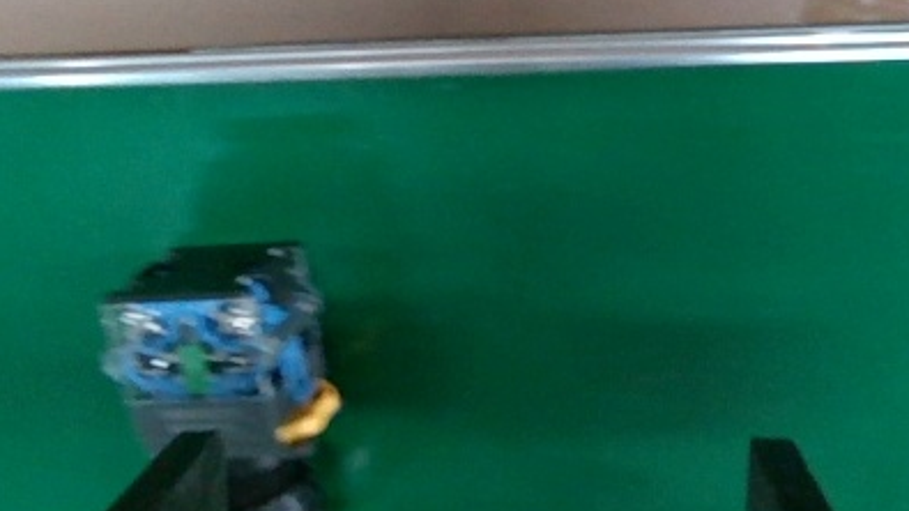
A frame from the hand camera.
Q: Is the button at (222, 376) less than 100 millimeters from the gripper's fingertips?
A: yep
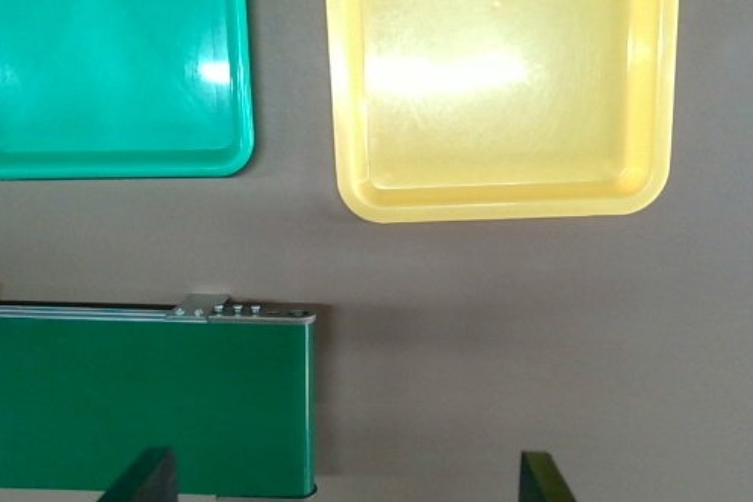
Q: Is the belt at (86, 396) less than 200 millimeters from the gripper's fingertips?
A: nope
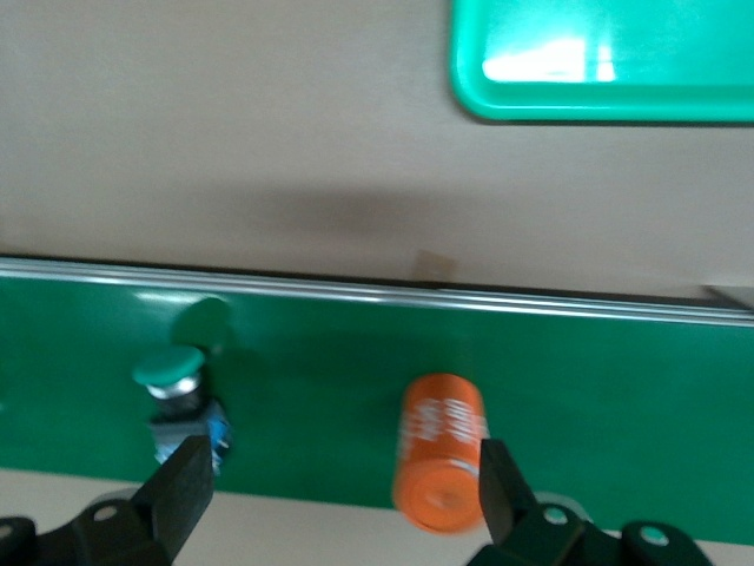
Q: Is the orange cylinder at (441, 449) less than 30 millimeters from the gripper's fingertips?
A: nope
